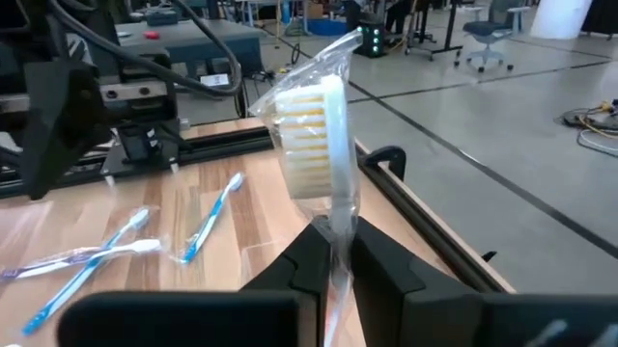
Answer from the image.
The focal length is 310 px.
Gripper needs to face the whitish toothbrush at (145, 246). What's the shift across and up/down?
A. left 21.0 cm, down 15.8 cm
B. left 21.0 cm, up 15.8 cm
C. right 21.0 cm, down 15.8 cm
D. right 21.0 cm, up 15.8 cm
A

Depth of the whitish toothbrush at (145, 246) from the viewer?
A. 24.6 cm
B. 37.7 cm
B

